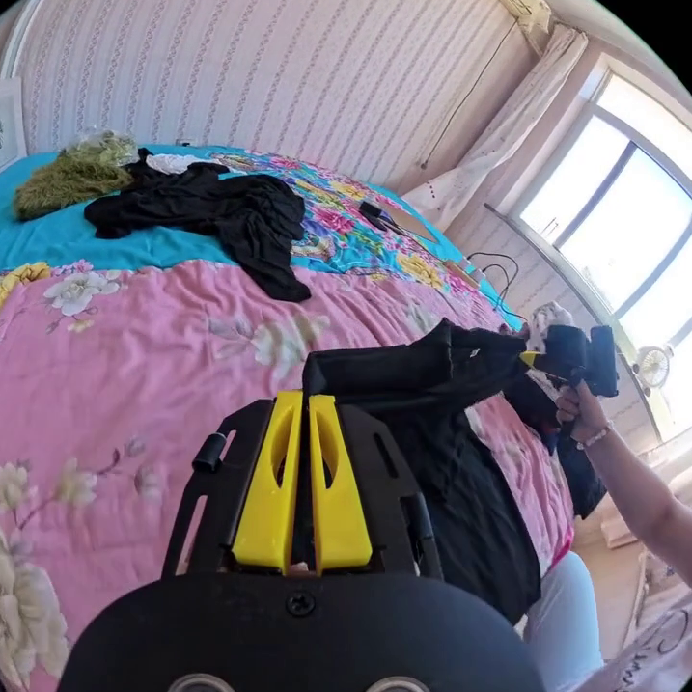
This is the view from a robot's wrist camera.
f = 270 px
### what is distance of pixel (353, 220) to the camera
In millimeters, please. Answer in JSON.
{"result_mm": 959}

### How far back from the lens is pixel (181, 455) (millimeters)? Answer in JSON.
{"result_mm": 238}

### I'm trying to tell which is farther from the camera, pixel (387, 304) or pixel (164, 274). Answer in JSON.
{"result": "pixel (387, 304)"}

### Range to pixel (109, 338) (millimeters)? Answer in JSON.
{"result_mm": 269}

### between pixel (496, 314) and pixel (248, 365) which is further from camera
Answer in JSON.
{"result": "pixel (496, 314)"}

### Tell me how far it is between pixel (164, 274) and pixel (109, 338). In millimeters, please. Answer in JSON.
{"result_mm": 171}

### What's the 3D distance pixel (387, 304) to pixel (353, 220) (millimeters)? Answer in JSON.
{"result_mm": 491}

